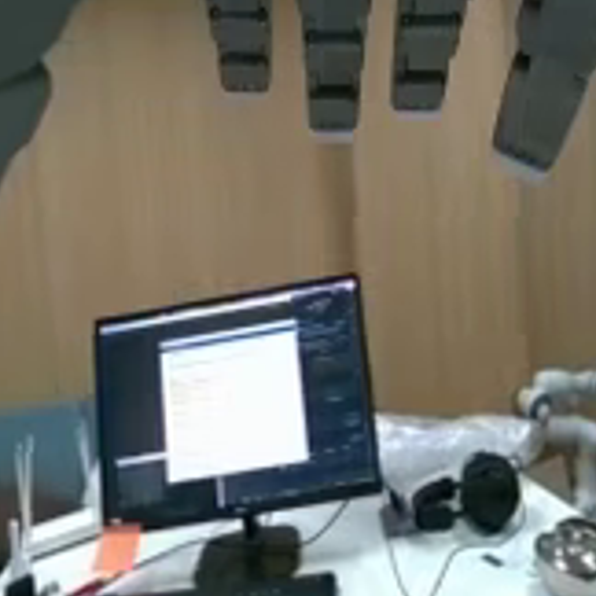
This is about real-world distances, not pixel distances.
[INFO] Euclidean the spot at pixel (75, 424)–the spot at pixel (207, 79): 58.7 in.
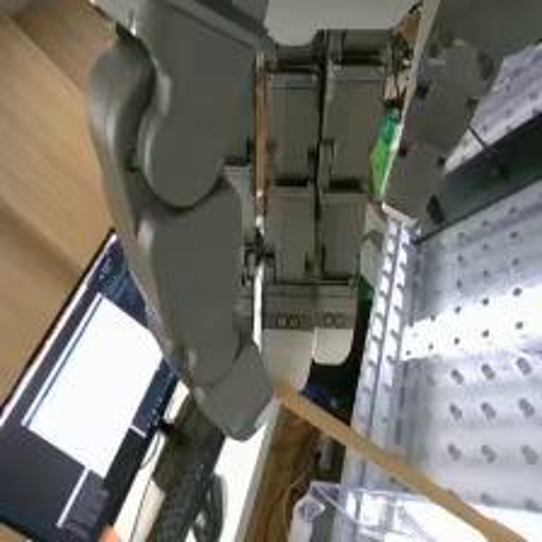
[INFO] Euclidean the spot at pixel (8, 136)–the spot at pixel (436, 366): 111.5 in.
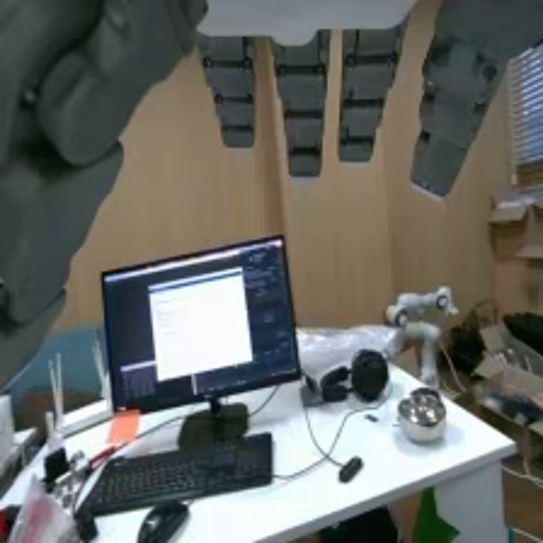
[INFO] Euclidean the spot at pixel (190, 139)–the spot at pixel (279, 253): 74.5 in.
